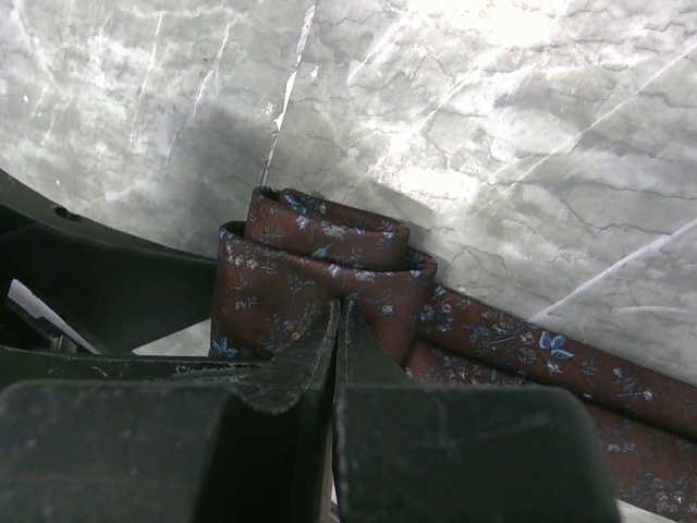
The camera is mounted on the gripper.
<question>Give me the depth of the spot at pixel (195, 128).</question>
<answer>Depth: 185mm.</answer>
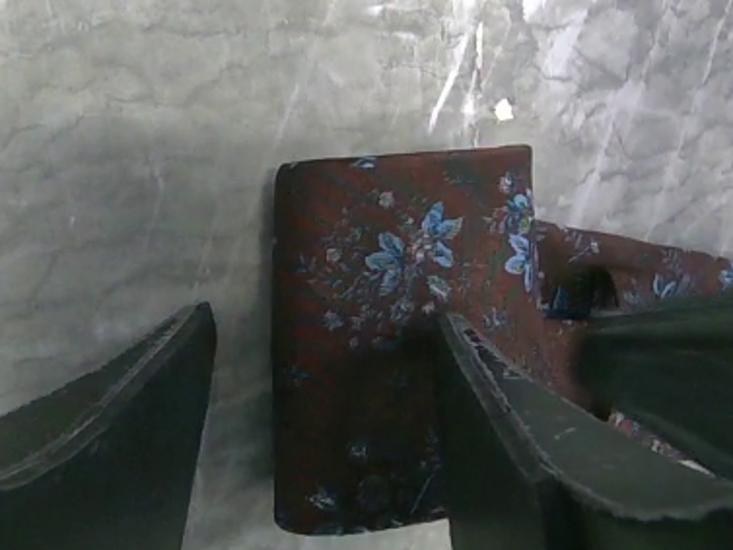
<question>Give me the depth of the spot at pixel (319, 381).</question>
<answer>Depth: 146mm.</answer>
